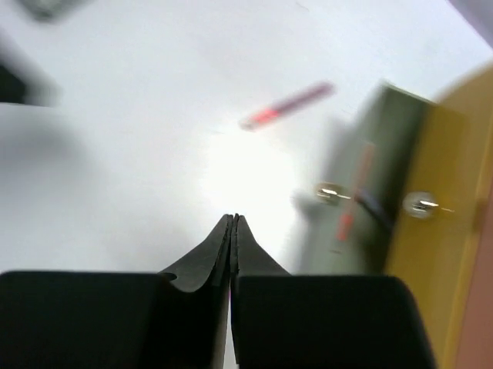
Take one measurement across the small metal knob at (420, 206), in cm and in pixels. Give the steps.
Actual size ~ 1.9 cm
Opposite edges: (420, 191), (420, 218)
Size in pixels = 218 - 191 = 27 px
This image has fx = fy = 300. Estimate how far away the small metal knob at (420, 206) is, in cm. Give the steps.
Depth = focal length * actual size / size in pixels = 300 * 1.9 / 27 = 21.1 cm
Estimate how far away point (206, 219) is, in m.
0.339
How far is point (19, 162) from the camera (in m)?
0.335
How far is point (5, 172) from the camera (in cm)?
33.3
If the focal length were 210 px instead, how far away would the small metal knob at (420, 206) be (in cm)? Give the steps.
Depth = focal length * actual size / size in pixels = 210 * 1.9 / 27 = 14.8 cm
